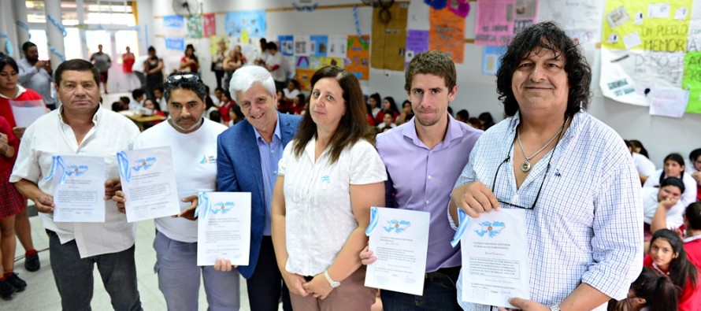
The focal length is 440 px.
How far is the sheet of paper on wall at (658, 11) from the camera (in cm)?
469.1
